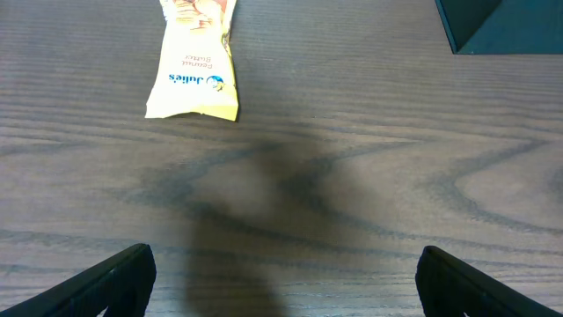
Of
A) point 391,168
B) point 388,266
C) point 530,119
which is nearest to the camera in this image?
point 388,266

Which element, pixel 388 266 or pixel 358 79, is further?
pixel 358 79

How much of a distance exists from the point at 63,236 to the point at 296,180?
158mm

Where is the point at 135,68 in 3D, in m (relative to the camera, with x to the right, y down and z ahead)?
(-0.121, -0.074, 0.231)

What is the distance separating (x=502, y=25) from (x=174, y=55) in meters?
0.26

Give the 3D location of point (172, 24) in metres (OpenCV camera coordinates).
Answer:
(-0.085, -0.104, 0.218)

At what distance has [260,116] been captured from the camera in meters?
0.22

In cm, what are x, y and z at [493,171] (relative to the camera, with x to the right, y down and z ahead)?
(16.5, 1.0, 22.2)

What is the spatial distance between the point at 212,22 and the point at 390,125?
0.535 ft

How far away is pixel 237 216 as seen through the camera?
197mm

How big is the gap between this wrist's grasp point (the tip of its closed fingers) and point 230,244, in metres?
0.10

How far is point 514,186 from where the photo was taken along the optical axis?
219 mm

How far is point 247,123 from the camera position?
0.726 ft

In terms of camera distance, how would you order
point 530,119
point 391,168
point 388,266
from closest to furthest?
point 388,266 → point 391,168 → point 530,119

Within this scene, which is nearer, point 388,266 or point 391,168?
point 388,266

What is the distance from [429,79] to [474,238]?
0.14 metres

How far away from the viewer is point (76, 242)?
7.20 inches

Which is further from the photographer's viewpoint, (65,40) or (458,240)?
(65,40)

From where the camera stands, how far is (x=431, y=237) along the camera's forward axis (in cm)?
20.1

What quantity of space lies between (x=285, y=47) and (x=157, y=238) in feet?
0.60

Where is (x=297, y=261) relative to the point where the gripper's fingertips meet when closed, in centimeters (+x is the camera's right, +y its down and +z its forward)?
(1.0, 3.4, 9.4)

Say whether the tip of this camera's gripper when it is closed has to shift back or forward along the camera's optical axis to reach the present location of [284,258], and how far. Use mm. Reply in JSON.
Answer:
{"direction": "forward", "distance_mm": 94}

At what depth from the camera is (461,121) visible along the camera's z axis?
23.6 centimetres

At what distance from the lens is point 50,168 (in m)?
0.20

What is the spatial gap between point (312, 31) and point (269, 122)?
0.335ft

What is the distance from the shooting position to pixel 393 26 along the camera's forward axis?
0.880 ft

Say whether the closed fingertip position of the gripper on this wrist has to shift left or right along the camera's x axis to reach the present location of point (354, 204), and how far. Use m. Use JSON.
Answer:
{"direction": "right", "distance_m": 0.051}
